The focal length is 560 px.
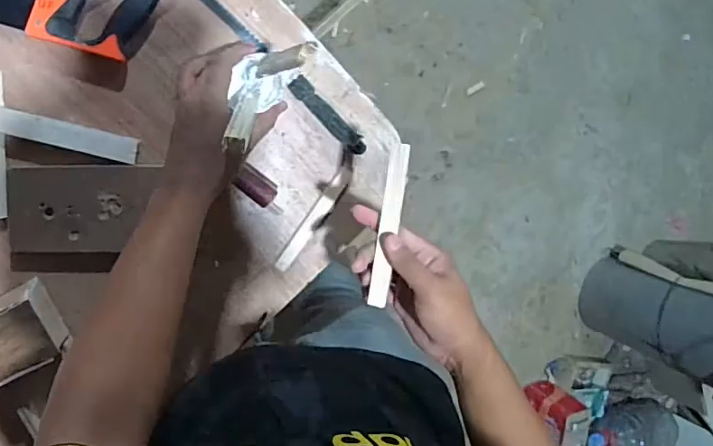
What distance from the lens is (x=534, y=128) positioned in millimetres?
1676

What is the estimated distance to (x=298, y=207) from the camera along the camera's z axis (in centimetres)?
64.3

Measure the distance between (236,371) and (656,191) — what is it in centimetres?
185.8

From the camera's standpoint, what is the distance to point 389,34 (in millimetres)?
1479

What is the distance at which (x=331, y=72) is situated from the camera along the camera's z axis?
639 mm

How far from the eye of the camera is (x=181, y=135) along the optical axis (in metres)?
0.494

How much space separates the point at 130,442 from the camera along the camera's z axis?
0.337 meters

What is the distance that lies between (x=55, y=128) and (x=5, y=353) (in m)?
0.254

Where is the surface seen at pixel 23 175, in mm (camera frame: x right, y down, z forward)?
(-363, -54, 532)

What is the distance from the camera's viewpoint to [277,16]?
604 mm

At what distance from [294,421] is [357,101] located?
0.374 metres

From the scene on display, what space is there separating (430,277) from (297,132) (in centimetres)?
25.2

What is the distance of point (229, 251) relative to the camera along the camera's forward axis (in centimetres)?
62.8

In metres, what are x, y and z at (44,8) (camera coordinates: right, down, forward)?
(-0.332, -0.239, 0.505)

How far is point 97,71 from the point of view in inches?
21.95

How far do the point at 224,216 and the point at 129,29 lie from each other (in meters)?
0.238

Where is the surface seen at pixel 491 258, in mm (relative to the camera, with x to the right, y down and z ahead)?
(414, 106, 1668)
